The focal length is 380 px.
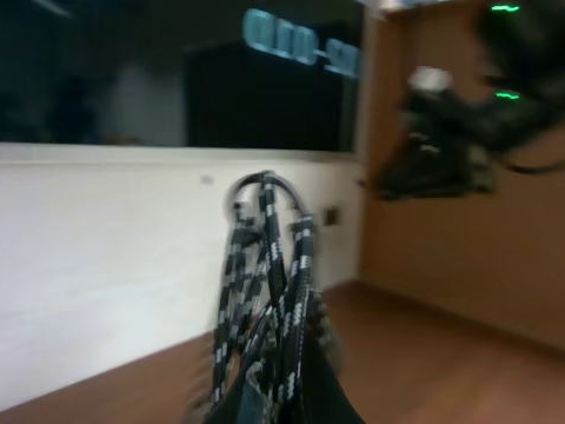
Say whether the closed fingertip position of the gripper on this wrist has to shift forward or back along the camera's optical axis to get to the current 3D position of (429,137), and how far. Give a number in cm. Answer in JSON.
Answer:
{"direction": "forward", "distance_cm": 24.9}

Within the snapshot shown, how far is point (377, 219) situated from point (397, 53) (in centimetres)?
47.8

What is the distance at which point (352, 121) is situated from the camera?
1147mm

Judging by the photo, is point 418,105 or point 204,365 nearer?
point 418,105

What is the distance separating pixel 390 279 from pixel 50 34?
39.25 inches

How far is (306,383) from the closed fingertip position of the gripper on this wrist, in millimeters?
29

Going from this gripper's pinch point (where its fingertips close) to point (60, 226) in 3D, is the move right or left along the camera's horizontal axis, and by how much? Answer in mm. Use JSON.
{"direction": "left", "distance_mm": 339}

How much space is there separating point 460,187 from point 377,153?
809mm

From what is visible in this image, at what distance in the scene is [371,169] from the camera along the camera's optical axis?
3.794 ft

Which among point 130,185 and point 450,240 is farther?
point 450,240

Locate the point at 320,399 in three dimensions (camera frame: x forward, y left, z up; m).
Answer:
(0.061, -0.006, -0.030)

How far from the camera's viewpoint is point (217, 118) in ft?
2.648

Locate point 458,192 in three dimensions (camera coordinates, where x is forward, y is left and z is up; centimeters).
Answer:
(35.5, -16.6, 1.8)

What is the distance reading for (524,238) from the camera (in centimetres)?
87.7

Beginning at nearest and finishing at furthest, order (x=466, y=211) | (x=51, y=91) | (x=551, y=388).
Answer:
(x=51, y=91) → (x=551, y=388) → (x=466, y=211)

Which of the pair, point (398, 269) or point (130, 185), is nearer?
point (130, 185)

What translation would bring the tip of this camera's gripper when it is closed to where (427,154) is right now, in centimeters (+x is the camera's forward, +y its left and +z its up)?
(24.9, -13.0, 8.6)

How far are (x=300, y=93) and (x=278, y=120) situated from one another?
0.106m

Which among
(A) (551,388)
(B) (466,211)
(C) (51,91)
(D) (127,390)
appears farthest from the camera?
(B) (466,211)

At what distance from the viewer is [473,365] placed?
2.483ft

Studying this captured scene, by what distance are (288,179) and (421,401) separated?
0.544 m

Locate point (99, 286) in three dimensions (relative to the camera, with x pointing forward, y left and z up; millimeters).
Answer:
(647, 305, -125)

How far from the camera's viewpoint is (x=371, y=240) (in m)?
1.179

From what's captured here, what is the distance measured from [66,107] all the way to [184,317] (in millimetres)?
438

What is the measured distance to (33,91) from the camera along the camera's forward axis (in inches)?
22.55

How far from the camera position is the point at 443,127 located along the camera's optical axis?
334 mm

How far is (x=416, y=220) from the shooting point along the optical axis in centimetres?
106.7
